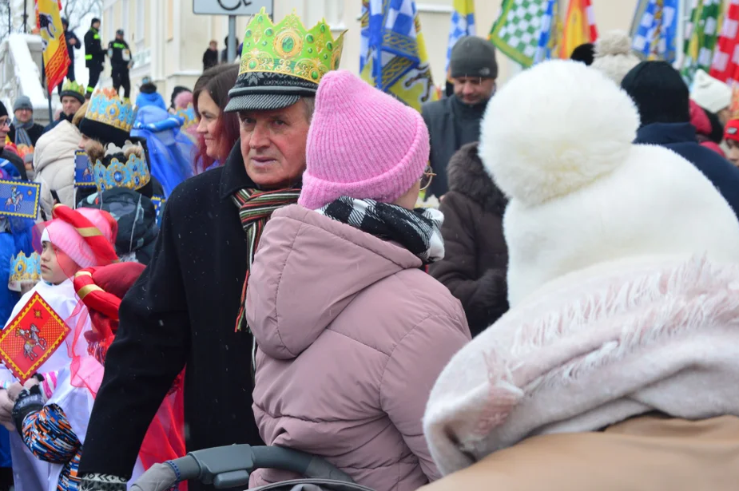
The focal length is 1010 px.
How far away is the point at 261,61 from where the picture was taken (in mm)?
2761

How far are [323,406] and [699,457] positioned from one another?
1.02 metres

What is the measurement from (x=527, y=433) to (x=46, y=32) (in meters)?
14.1

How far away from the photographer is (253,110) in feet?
8.98

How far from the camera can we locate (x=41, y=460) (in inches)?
162

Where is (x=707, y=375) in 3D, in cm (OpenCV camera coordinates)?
(35, 13, 106)

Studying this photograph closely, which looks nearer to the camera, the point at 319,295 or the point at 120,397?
the point at 319,295

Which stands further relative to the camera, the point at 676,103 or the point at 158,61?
the point at 158,61

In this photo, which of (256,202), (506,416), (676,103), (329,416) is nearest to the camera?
(506,416)

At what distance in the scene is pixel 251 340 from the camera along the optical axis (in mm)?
2817

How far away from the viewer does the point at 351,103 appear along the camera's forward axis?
2.24m

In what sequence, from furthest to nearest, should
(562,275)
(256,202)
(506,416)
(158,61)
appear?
(158,61) → (256,202) → (562,275) → (506,416)

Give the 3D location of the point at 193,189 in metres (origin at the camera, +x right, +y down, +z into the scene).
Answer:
(-0.51, -0.16, 2.95)

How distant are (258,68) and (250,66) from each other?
3cm

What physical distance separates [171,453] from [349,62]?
17.4m

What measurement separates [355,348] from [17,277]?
15.9 ft

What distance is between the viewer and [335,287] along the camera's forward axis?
1.95 m

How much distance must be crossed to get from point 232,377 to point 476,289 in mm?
1267

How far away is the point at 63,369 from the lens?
4033mm

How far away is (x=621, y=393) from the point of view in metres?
1.06

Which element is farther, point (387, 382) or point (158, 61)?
point (158, 61)

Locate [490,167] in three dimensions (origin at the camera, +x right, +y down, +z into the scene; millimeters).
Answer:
(192, -124, 1603)

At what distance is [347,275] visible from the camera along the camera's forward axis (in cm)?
196
